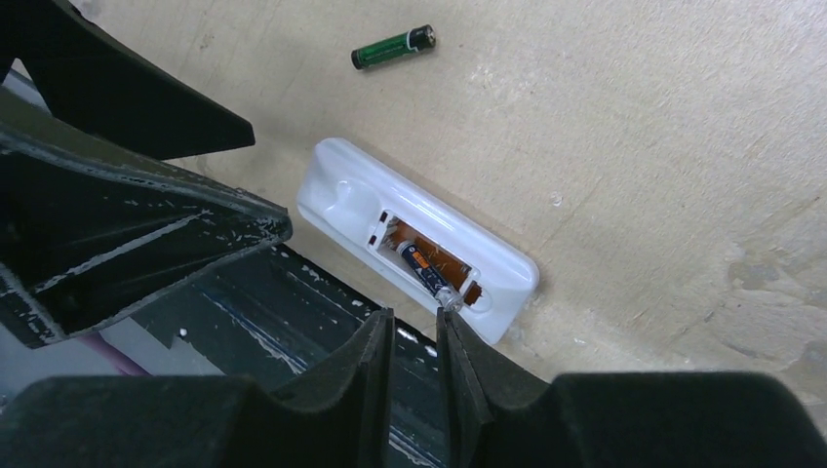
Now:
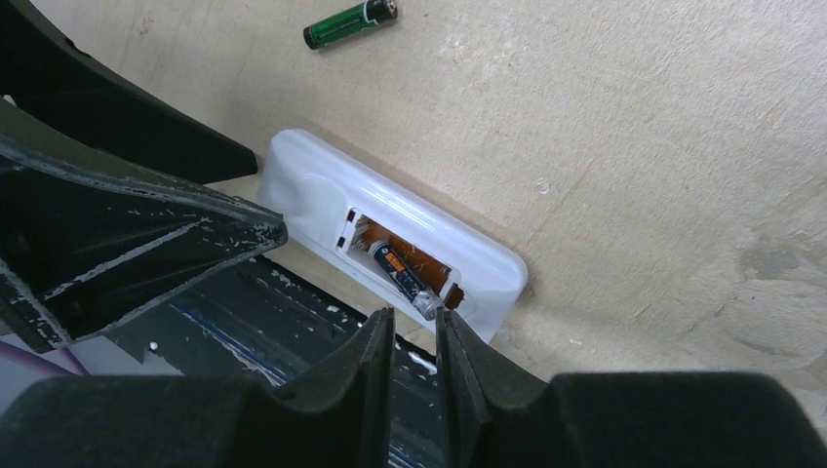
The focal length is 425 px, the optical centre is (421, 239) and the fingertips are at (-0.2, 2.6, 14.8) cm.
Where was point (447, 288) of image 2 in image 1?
[466, 285]
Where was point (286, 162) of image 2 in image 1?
[327, 166]
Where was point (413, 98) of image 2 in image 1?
[445, 117]
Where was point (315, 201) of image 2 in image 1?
[351, 203]
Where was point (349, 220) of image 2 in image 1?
[381, 221]
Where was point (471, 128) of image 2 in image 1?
[495, 145]
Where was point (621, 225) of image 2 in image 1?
[624, 236]
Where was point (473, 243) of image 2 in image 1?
[492, 246]
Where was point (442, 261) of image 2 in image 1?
[464, 261]
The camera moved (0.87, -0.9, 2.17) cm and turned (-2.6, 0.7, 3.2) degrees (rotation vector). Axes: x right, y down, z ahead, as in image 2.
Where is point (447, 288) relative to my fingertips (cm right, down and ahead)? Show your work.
Match in image 1: (466, 285)
Lens distortion: small
With the camera's turn undone = (466, 285) rotated by (2.6, -0.7, -3.2) degrees = (463, 263)
Shift in y = 263 - 288 = -25 px
Pixels from centre = 263 - 239 = 24 px
Depth = (focal length * move down - pixels from centre * move ahead) / shift = (425 * (-0.9) - 24 * 2.17) / (-25) = (-382.5 - 52.08) / (-25) = -434.58 / (-25) = 17.4 cm
Right of the camera = (x - centre x) * depth / focal length = (447 - 421) * 17.4 / 425 = 1.1 cm
Down from the camera = (y - centre y) * depth / focal length = (288 - 239) * 17.4 / 425 = 2.0 cm
Offset = (right, down, depth) - fingertips = (1.1, 2.0, 17.4) - (-0.2, 2.6, 14.8) = (1.3, -0.6, 2.6) cm
Is that point where the fingertips would close? no
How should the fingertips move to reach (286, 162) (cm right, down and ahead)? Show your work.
Match in image 1: (327, 166)
Lens distortion: small
With the camera's turn undone = (327, 166) rotated by (2.6, -0.7, -3.2) degrees = (316, 151)
Shift in x = 316 - 286 = 30 px
Pixels from centre = 316 - 421 = -105 px
Depth = (focal length * move right - pixels from centre * move ahead) / shift = (425 * 0.87 - (-105) * 2.17) / 30 = (369.75 - (-227.85)) / 30 = 597.6 / 30 = 19.9 cm
Right of the camera = (x - centre x) * depth / focal length = (286 - 421) * 19.9 / 425 = -6.3 cm
Down from the camera = (y - centre y) * depth / focal length = (162 - 239) * 19.9 / 425 = -3.6 cm
Offset = (right, down, depth) - fingertips = (-6.3, -3.6, 19.9) - (-0.2, 2.6, 14.8) = (-6.1, -6.2, 5.1) cm
Is that point where the fingertips would close? no
